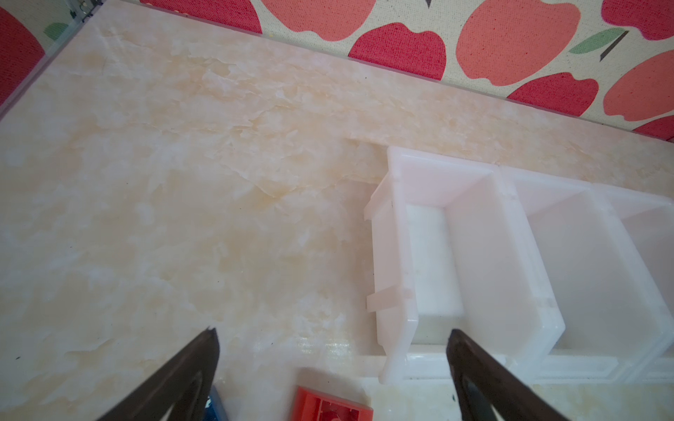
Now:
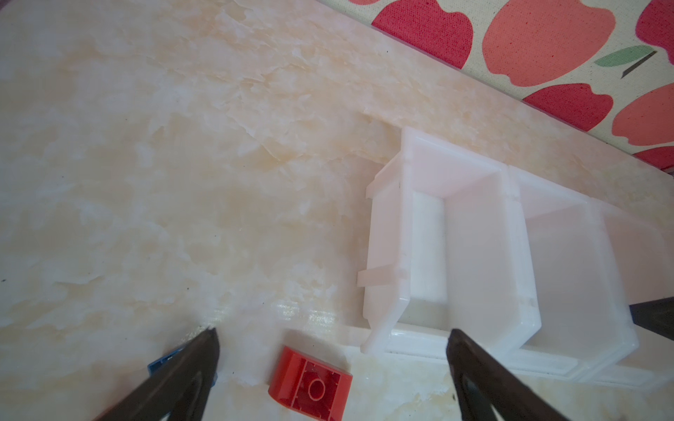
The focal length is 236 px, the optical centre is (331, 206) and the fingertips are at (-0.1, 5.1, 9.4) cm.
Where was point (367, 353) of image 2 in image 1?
[386, 383]
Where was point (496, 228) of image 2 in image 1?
[498, 230]
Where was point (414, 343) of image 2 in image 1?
[434, 366]
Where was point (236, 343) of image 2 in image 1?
[248, 391]
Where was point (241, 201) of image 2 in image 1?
[240, 242]
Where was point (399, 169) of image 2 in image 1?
[389, 188]
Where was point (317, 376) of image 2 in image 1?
[336, 415]
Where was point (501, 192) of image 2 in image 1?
[497, 193]
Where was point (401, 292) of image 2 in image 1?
[408, 313]
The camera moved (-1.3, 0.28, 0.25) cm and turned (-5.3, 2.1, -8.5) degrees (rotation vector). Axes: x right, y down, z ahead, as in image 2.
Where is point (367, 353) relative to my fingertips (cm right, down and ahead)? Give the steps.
In image 1: (386, 383)
Lens distortion: small, but non-square pixels can throw off triangulation
Depth ≈ 19.2 cm
Right of the camera ≈ 2.9 cm
Down from the camera ≈ 11.2 cm
Offset = (right, down, depth) - fingertips = (2.9, 11.2, 19.2) - (-0.1, 5.1, 9.4) = (3.0, 6.1, 9.8) cm
Would closing now pinch that exact spot? no
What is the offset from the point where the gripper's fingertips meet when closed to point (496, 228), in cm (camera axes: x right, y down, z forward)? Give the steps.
In image 1: (498, 230)
Lens distortion: small
Corrected for the turn = (498, 230) rotated by (5.3, -2.1, 8.5) degrees = (480, 231)
Disparity in x = 480 - 496 = -16 px
Pixels from centre = 480 - 331 = 149 px
Depth = (focal length × move right - pixels from centre × move ahead) / disparity = (236 × (-1.3) - 149 × 0.25) / (-16) = (-306.8 - 37.25) / (-16) = -344.05 / (-16) = 21.5 cm
Right of the camera = (x - centre x) × depth / focal length = (496 - 331) × 21.5 / 236 = 15.0 cm
Down from the camera = (y - centre y) × depth / focal length = (228 - 206) × 21.5 / 236 = 2.0 cm
Offset = (right, down, depth) - fingertips = (15.0, 2.0, 21.5) - (-0.1, 5.1, 9.4) = (15.1, -3.1, 12.1) cm
Would closing now pinch that exact spot? no
